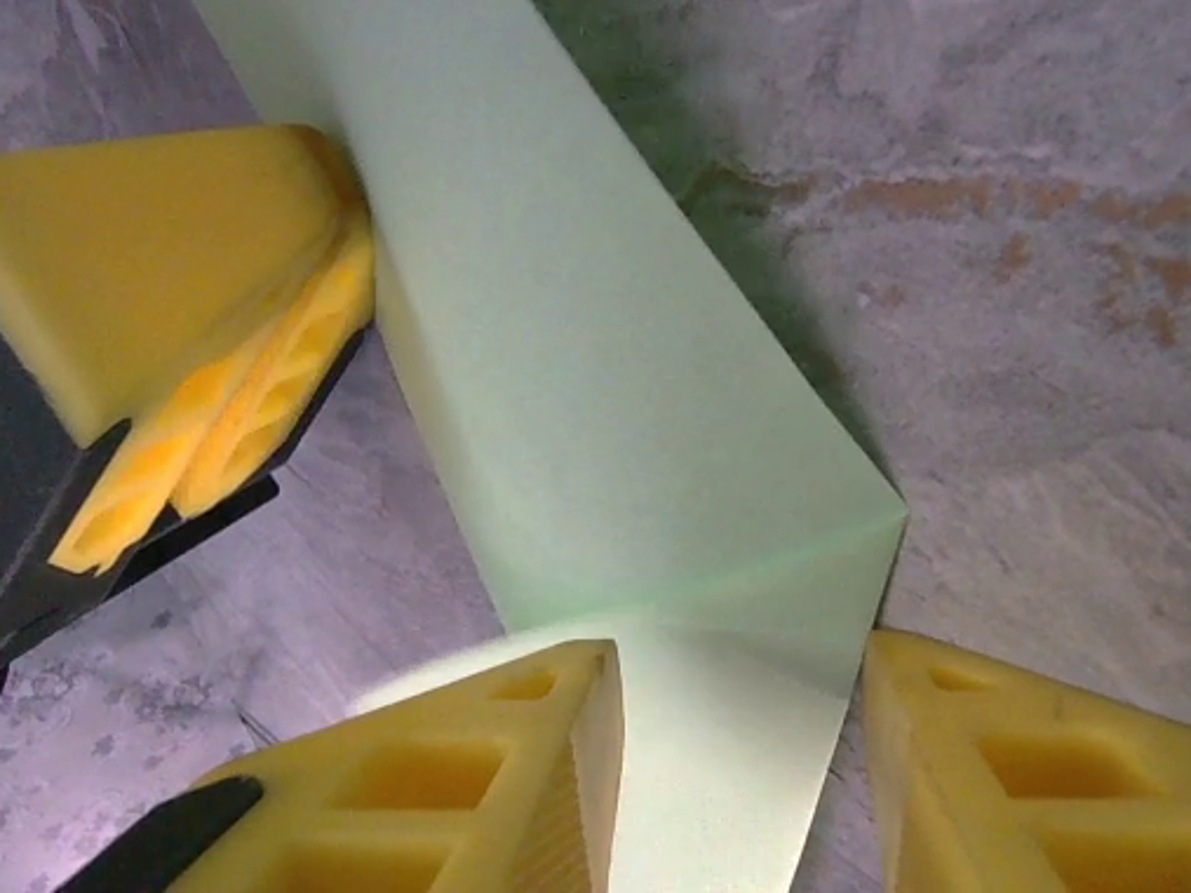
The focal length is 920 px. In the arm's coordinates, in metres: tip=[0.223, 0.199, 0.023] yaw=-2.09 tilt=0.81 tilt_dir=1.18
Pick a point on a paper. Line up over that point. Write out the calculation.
Paper: at (654, 487)
Where the gripper would land: (780, 647)
Gap right in the image ≈ -0.018 m
Gap up in the image ≈ 0.013 m
Image right, in the arm's axes = (cos(yaw), sin(yaw)) = (cos(-2.09), sin(-2.09)) = (-0.496, -0.868)
Image up, in the arm's axes = (-sin(yaw), cos(yaw)) = (0.868, -0.496)
Move = gap right × image right + gap up × image up = -0.018 × (-0.496, -0.868) + 0.013 × (0.868, -0.496) = (0.020, 0.009) m
Target = tip + move = (0.223, 0.199) + (0.020, 0.009) = (0.243, 0.208) m
Distance to move = √(0.020² + 0.009²) = 0.022 m
Lined up before moving (within 0.02 m)? 0.022 ≥ 0.02, so no
